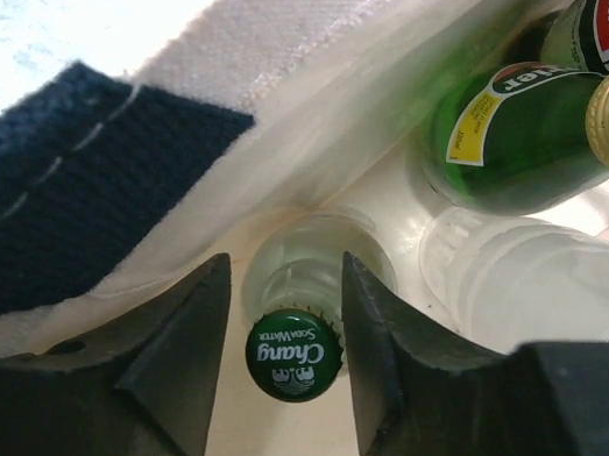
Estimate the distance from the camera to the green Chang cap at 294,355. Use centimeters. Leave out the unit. 12.7
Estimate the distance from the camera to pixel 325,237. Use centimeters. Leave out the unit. 17.8
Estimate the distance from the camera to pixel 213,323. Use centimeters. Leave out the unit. 12.6
